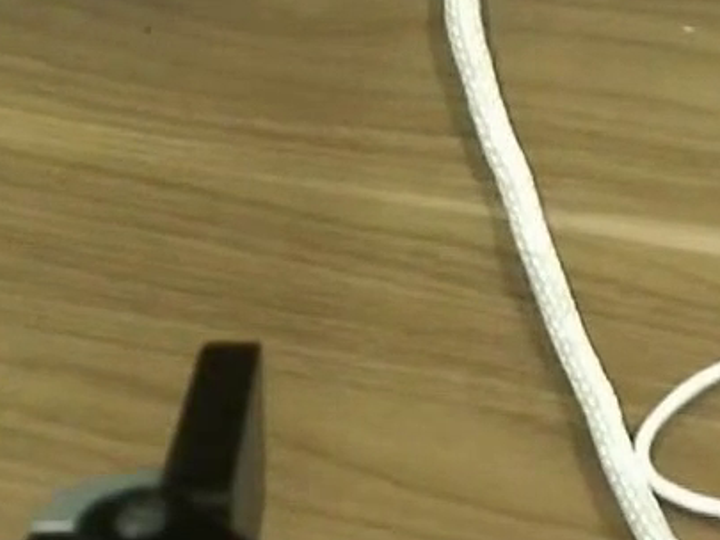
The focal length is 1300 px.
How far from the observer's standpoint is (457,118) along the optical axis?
51.8cm

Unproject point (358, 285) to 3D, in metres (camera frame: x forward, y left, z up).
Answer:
(0.525, 0.001, -0.006)

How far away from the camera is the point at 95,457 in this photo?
53.7 centimetres

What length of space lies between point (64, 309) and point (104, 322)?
0.017 meters

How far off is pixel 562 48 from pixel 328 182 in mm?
107

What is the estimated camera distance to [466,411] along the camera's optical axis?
526 millimetres

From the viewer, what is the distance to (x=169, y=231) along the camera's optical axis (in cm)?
53.0

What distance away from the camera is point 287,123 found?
20.61 inches

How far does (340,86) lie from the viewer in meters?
0.521

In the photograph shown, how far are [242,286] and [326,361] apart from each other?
4.5 centimetres

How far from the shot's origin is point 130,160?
1.735 ft

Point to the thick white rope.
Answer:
(534, 224)

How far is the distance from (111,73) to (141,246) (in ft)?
0.234

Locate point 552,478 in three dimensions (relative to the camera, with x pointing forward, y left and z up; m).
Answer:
(0.525, -0.077, -0.083)

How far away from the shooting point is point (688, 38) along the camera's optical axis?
0.509 meters
